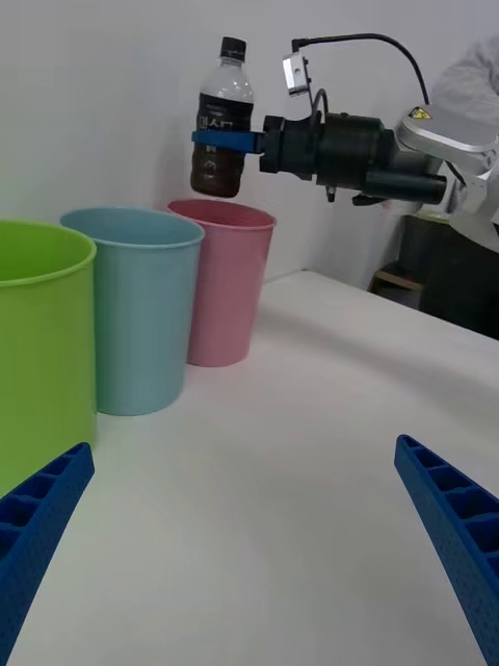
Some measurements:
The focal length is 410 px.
Depth estimate for the pink bin at (230, 282), please. In metres, please. Number only. Answer: 0.520
Measured from the camera, is the bottle at (220, 120) farther than the light blue bin at (136, 307)? Reply YES or NO. Answer: YES
Estimate how far the light blue bin at (136, 307) lies from the pink bin at (230, 282) in the physical scene. In metres, please. Number only. Answer: 0.156
Along the optical axis, what's the offset from pixel (398, 176) to pixel (225, 156)? In metres, please. Number only. Answer: 0.068
Length of the straight line joining the bottle at (220, 120) and pixel (398, 176)? In metres, please. Number only. Answer: 0.207
